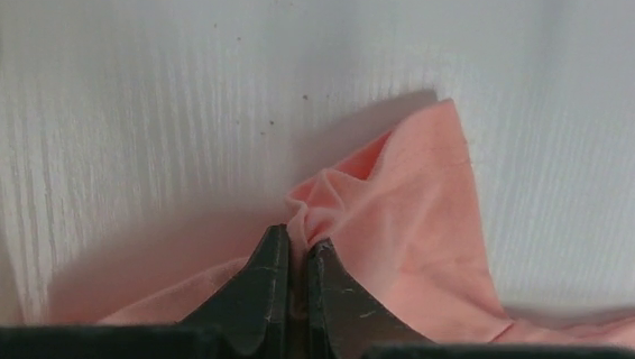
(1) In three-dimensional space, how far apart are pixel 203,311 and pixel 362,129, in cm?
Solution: 10.0
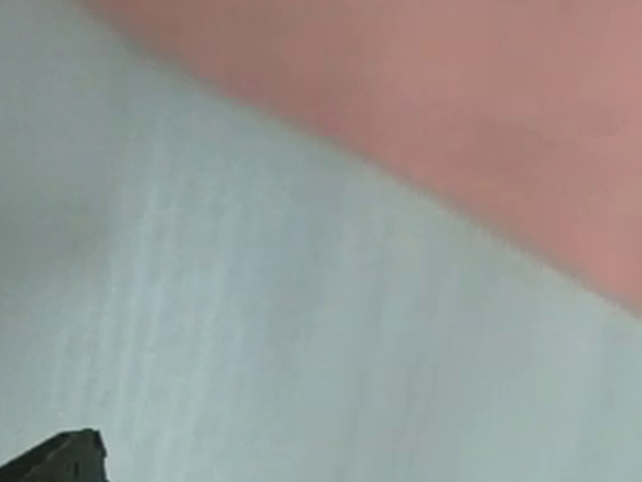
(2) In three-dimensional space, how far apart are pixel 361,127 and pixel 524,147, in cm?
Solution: 4.7
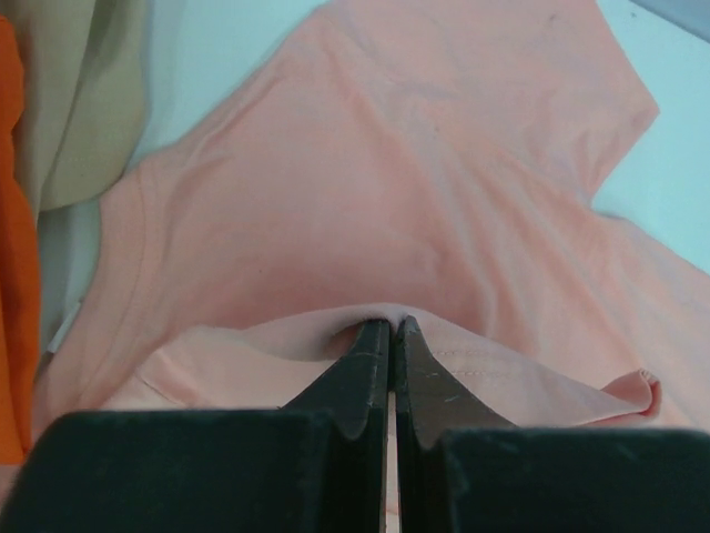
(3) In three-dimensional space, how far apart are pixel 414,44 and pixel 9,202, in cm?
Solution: 22.4
